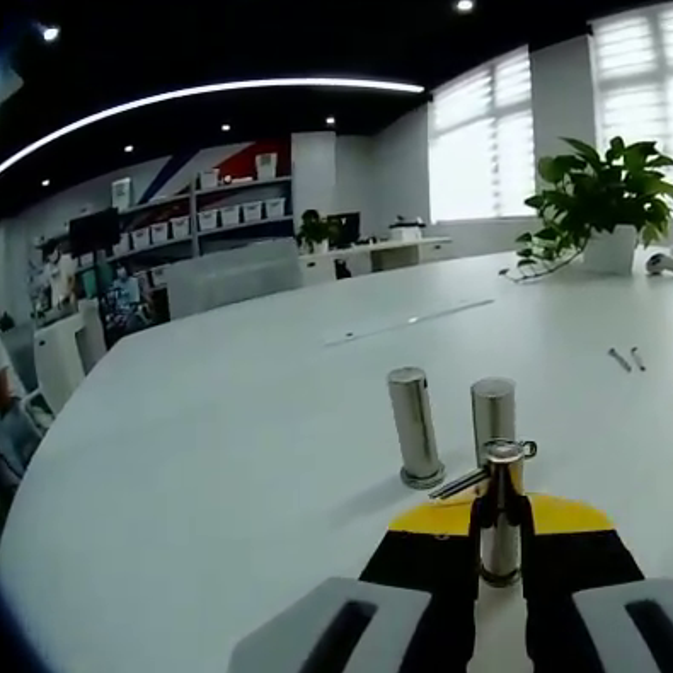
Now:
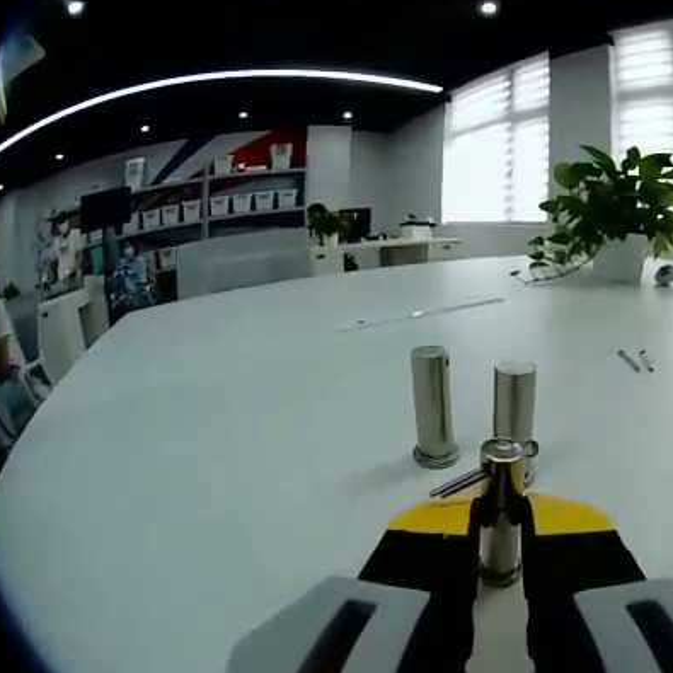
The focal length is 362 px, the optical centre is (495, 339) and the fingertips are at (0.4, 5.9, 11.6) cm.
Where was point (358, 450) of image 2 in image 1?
[346, 472]
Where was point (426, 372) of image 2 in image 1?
[405, 395]
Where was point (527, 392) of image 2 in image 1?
[507, 413]
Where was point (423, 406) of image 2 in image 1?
[405, 428]
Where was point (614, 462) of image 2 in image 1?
[605, 470]
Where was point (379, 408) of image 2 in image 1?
[366, 426]
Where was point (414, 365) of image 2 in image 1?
[392, 389]
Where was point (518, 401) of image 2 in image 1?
[498, 421]
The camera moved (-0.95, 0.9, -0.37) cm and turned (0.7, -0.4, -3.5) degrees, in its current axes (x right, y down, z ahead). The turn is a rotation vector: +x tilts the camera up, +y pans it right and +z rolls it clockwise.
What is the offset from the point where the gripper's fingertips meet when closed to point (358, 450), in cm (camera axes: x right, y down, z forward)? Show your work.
Match in image 1: (346, 472)
Lens distortion: too large to triangulate
Depth by eye: about 19.8 cm
Right of the camera: about -8.2 cm
Down from the camera: about 6.7 cm
Offset = (right, down, depth) - fingertips = (-8.2, 6.7, 19.8) - (0.4, 5.9, 11.6) = (-8.6, 0.8, 8.2) cm
Between the fingers? no
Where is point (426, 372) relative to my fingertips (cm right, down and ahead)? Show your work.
Match in image 1: (405, 395)
Lens distortion: too large to triangulate
Depth by eye: about 17.5 cm
Right of the camera = (x - centre x) * depth / focal length = (426 - 495) * 17.5 / 362 = -3.3 cm
Down from the camera = (y - centre y) * depth / focal length = (372 - 339) * 17.5 / 362 = 1.6 cm
Offset = (right, down, depth) - fingertips = (-3.3, 1.6, 17.5) - (0.4, 5.9, 11.6) = (-3.7, -4.3, 5.9) cm
Between the fingers? no
